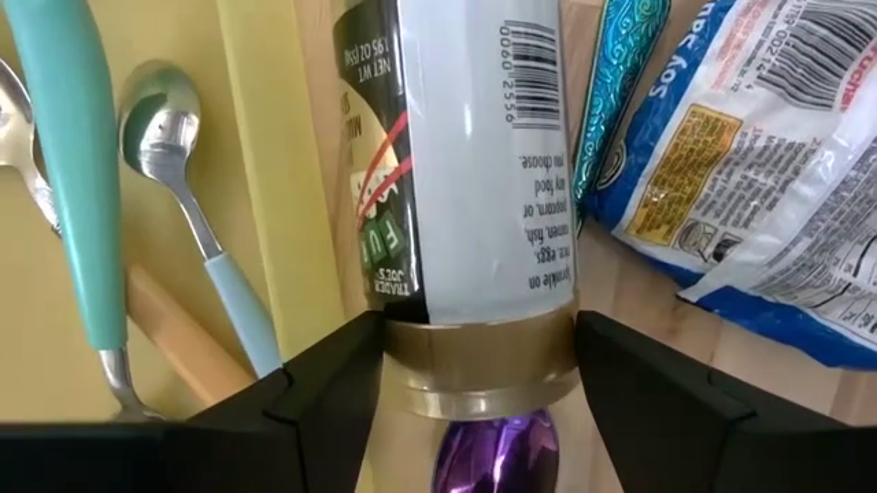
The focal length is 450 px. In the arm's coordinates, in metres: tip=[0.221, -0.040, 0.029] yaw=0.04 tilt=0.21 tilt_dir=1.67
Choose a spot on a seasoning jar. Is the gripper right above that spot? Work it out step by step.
Seasoning jar: pixel (473, 165)
Going straight down, the gripper lands at: (483, 328)
Error right in the image ≈ -0.003 m
Error up in the image ≈ 0.038 m
Image right, in the arm's axes = (cos(yaw), sin(yaw)) = (cos(0.04), sin(0.04)) = (0.999, 0.040)
Image up, in the arm's axes = (-sin(yaw), cos(yaw)) = (-0.040, 0.999)
Move = error right × image right + error up × image up = -0.003 × (0.999, 0.040) + 0.038 × (-0.040, 0.999) = (-0.005, 0.038) m
New position = tip + move = (0.221, -0.040) + (-0.005, 0.038) = (0.216, -0.002) m
Length of the move = √((-0.005)² + 0.038²) = 0.038 m
Lined up (within 0.02 m)? 0.038 ≥ 0.02, so no
